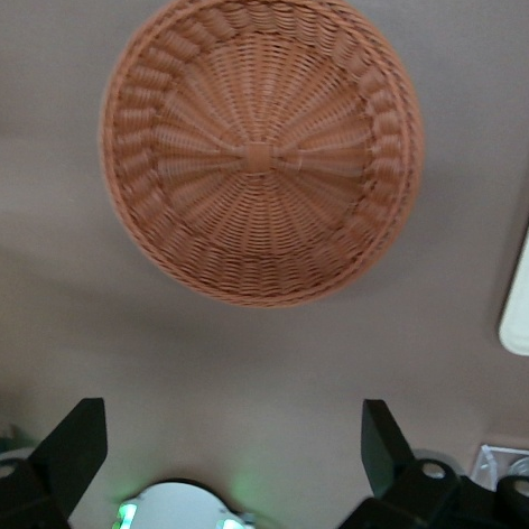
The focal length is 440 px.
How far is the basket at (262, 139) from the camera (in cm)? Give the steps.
Real size ≈ 28.7 cm
Edge pixels: (102, 149), (423, 149)
Size in the image = 423 − 102 = 321 px
Distance from the camera = focal length × real size / size in the image = 440 × 28.7 / 321 = 39.3 cm
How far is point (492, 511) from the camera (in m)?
0.097
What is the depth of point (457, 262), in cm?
46.8
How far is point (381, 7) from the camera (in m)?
0.381
